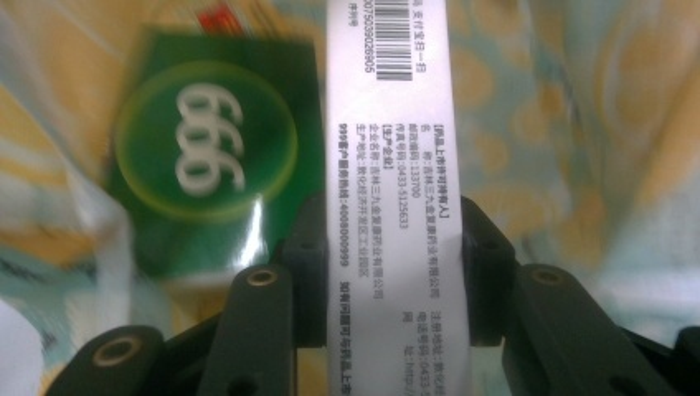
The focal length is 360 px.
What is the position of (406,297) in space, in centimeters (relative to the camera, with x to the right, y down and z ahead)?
(1.1, 2.0, 7.1)

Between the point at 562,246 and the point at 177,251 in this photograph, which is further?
the point at 562,246

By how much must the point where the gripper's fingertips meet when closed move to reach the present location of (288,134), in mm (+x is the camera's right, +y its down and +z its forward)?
(-31, -29, 8)

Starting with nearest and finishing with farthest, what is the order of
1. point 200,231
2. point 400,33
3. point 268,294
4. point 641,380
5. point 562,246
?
point 641,380
point 268,294
point 400,33
point 200,231
point 562,246

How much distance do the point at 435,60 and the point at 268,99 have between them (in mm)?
62

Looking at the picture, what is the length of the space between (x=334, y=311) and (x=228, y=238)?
2.04 inches

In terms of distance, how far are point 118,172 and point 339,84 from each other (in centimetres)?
7.3

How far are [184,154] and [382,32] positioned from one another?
6.9 centimetres

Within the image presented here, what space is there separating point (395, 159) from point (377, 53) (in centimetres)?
2.7

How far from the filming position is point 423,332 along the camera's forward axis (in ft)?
0.227

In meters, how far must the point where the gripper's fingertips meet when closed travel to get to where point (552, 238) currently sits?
0.170

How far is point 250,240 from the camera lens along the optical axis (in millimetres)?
109

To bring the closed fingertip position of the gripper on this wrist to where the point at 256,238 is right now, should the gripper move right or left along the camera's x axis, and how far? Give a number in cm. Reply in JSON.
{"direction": "left", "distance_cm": 3.8}

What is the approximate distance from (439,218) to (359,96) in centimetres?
3.4

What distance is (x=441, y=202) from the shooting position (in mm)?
76

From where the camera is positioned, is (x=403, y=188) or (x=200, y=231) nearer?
(x=403, y=188)

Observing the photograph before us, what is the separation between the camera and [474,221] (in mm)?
80

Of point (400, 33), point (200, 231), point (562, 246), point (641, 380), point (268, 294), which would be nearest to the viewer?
point (641, 380)

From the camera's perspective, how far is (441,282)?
0.237ft

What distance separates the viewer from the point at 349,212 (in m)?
0.076

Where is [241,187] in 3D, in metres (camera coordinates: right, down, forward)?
(-0.034, -0.003, 0.112)

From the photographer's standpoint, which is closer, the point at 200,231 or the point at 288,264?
the point at 288,264

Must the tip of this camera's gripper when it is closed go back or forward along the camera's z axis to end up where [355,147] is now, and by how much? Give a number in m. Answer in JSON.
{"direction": "back", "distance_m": 0.032}

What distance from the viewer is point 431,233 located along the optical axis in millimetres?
75

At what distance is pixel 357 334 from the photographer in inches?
2.71

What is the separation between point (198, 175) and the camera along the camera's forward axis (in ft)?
0.361

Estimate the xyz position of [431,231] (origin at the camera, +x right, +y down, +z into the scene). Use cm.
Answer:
(1.7, 0.7, 7.5)
